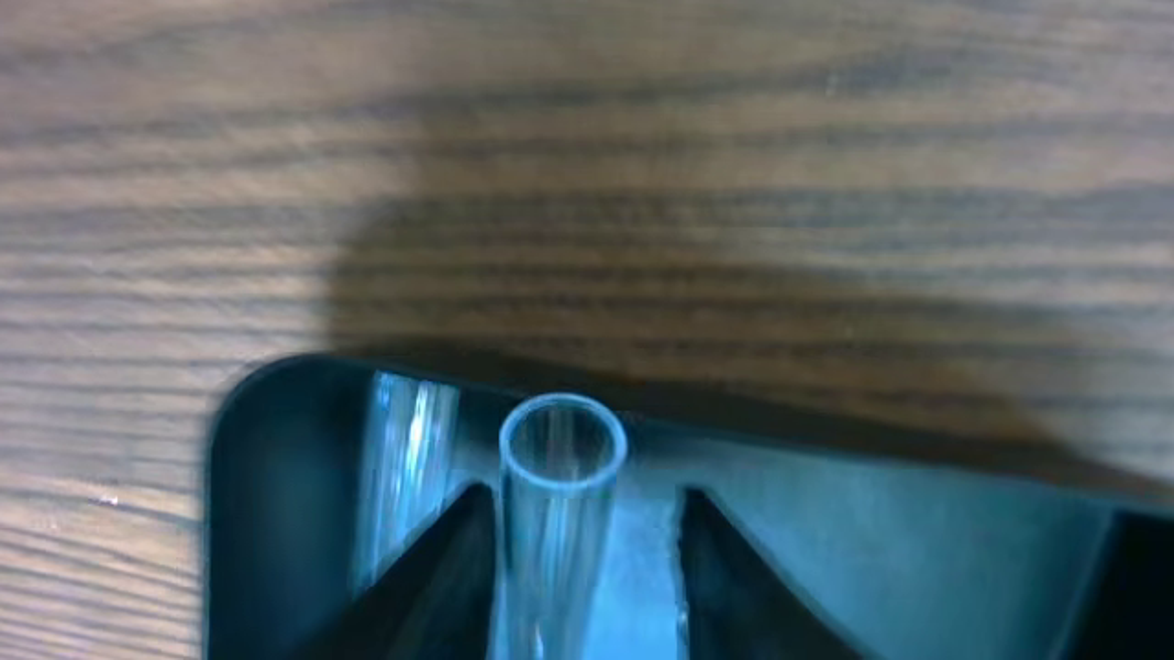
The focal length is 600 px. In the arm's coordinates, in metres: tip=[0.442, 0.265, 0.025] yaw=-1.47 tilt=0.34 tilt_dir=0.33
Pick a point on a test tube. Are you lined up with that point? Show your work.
Test tube: at (562, 457)
Going straight down, the gripper lands at: (600, 446)
Error right in the image ≈ -0.008 m
Error up in the image ≈ -0.002 m
Image right, in the arm's axes = (cos(yaw), sin(yaw)) = (cos(-1.47), sin(-1.47)) = (0.101, -0.995)
Image up, in the arm's axes = (-sin(yaw), cos(yaw)) = (0.995, 0.101)
Move = error right · image right + error up · image up = -0.008 · (0.101, -0.995) + (-0.002) · (0.995, 0.101) = (-0.003, 0.008) m
Goal = tip + move = (0.442, 0.265) + (-0.003, 0.008) = (0.439, 0.273) m
Distance to move = √((-0.003)² + 0.008²) = 0.009 m
Lined up (within 0.02 m)? 0.009 < 0.02, so yes
